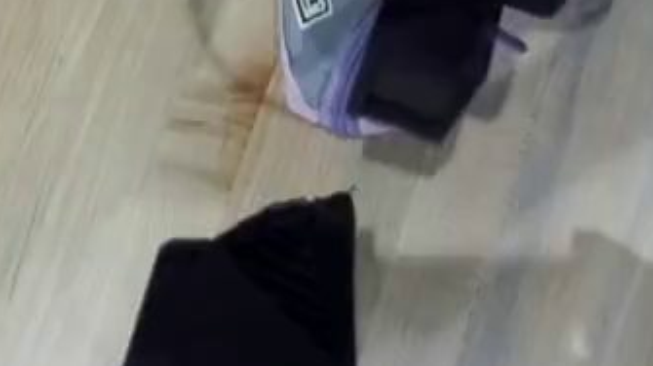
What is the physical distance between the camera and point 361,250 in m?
0.36

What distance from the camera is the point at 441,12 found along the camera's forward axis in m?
0.24

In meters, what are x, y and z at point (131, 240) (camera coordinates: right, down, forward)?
(-0.102, 0.030, 0.378)

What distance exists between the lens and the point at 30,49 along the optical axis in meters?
0.40

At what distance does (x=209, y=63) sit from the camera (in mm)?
389

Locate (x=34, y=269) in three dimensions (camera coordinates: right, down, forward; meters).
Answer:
(-0.153, 0.045, 0.382)

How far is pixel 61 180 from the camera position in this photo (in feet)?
1.27

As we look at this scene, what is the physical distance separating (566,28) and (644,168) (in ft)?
0.27

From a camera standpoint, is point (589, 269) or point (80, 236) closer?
point (589, 269)

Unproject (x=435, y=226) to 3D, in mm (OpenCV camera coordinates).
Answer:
(56, 22, 360)

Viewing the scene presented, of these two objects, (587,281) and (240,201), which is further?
(240,201)

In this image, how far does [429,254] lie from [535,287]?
5.4 cm

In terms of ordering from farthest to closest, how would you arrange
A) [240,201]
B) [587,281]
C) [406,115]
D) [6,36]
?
1. [6,36]
2. [240,201]
3. [587,281]
4. [406,115]

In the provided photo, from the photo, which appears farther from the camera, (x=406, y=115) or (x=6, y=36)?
(x=6, y=36)

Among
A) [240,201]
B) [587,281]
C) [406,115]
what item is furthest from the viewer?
[240,201]

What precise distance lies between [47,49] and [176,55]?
0.07 m

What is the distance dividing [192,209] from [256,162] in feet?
0.14

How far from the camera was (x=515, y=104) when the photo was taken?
1.197ft

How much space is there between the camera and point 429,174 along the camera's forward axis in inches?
14.36

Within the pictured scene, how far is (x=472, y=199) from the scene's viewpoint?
1.182ft

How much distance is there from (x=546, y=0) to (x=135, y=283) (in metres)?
0.26

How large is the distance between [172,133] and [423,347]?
17.3 centimetres

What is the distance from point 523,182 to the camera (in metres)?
0.36
